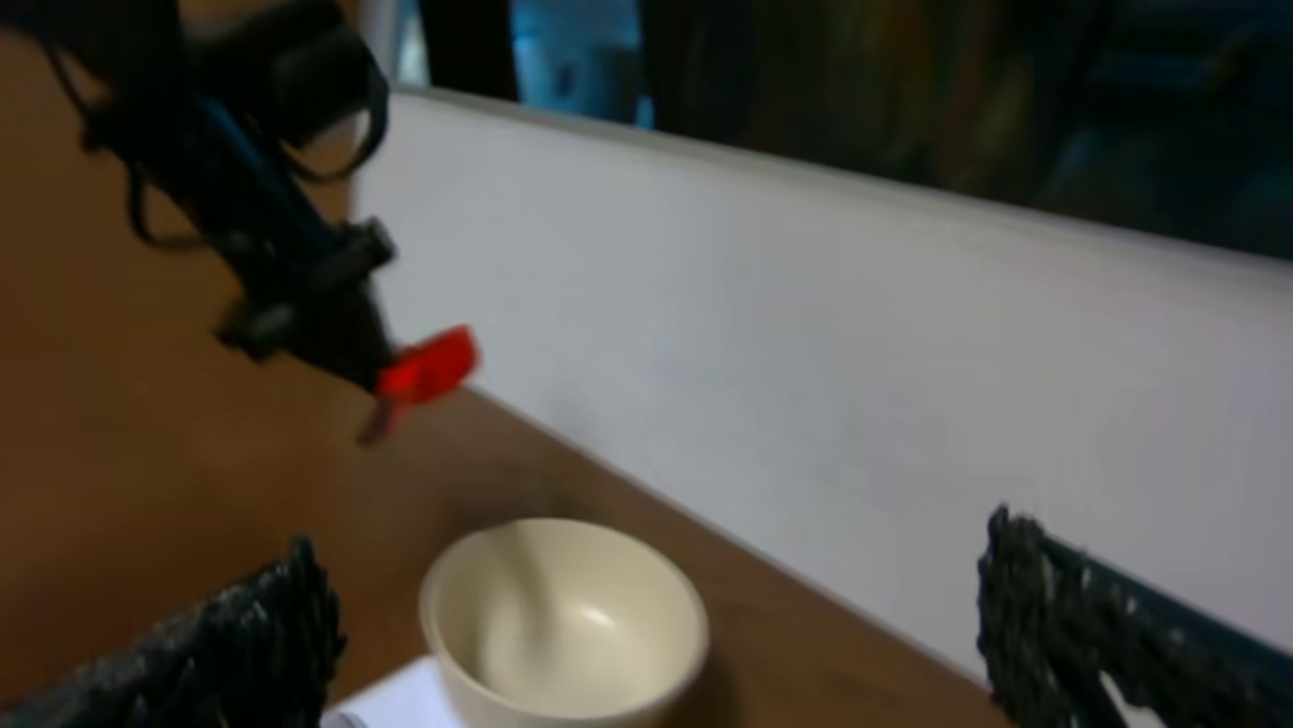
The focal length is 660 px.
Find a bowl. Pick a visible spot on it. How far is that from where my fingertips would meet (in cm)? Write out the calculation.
Where the fingertips would meet: pixel (639, 602), depth ~ 9.5 cm
Bowl: pixel (562, 609), depth ~ 46.2 cm
Ahead = object depth - fingertip depth = 46.2 - 9.5 = 36.7 cm
Right of the fingertips ~ -5.5 cm
Down from the fingertips ~ 14.0 cm
Distance = sqrt(ahead**2 + right**2 + down**2) = sqrt(36.7**2 + (-5.5)**2 + 14.0**2) = 39.7 cm
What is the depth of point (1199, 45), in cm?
67.0
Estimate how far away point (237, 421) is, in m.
0.712
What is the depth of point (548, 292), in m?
0.787
